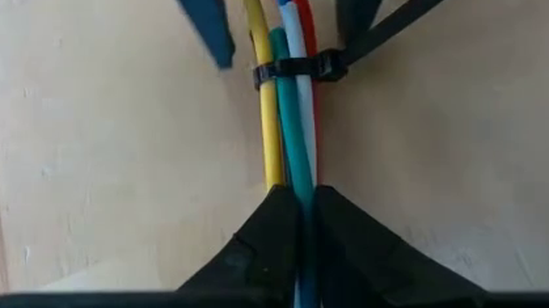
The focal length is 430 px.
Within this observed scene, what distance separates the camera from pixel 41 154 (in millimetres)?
127

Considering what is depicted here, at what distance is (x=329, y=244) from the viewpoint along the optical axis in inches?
3.25

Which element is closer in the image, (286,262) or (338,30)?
(286,262)

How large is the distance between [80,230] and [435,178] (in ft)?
0.321

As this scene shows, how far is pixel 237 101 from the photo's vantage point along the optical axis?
123 mm

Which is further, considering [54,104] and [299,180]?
[54,104]

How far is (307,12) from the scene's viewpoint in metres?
0.120

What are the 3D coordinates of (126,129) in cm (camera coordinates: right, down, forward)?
(-4.4, -0.7, 12.4)

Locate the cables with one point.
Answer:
(286,125)

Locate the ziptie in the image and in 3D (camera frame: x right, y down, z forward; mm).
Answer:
(294, 68), at (5, -23, 111)

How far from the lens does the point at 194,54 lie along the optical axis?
5.08 inches

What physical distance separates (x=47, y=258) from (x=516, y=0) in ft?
0.496

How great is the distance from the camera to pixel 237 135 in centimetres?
12.0

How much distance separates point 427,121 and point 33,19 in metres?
0.132

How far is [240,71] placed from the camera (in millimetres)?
126

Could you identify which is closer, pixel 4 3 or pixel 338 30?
pixel 338 30

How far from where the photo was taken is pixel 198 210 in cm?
11.6

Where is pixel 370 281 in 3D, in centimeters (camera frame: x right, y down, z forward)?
(1.4, 1.8, 6.3)

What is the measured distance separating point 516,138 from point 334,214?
61 mm
